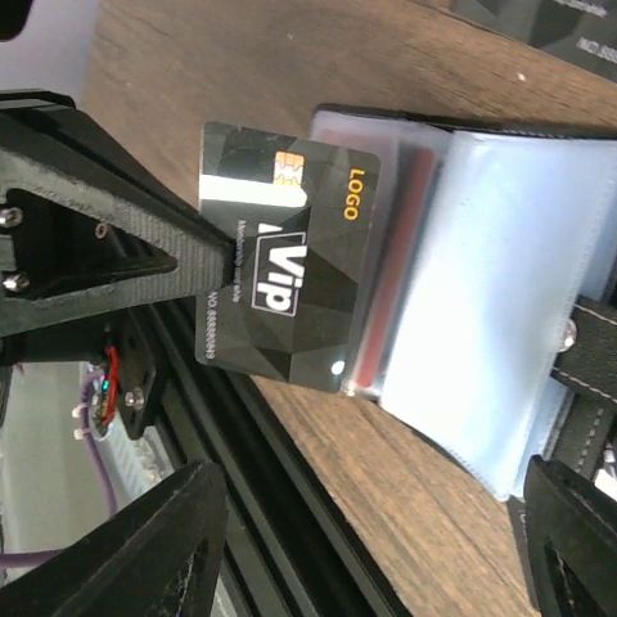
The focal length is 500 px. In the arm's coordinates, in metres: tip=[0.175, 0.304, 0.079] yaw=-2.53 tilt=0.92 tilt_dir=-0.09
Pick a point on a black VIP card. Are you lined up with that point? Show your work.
Black VIP card: at (293, 198)
Going straight down, the gripper lands at: (523, 453)
Gap right in the image ≈ -0.051 m
Gap up in the image ≈ 0.072 m
Image right, in the arm's axes = (cos(yaw), sin(yaw)) = (cos(-2.53), sin(-2.53)) = (-0.819, -0.574)
Image up, in the arm's axes = (-sin(yaw), cos(yaw)) = (0.574, -0.819)
Move = gap right · image right + gap up · image up = -0.051 · (-0.819, -0.574) + 0.072 · (0.574, -0.819) = (0.083, -0.030) m
Target = tip + move = (0.175, 0.304) + (0.083, -0.030) = (0.258, 0.274) m
Distance to move = √(0.083² + (-0.030)²) = 0.088 m
Lined up (within 0.02 m)? 0.088 ≥ 0.02, so no
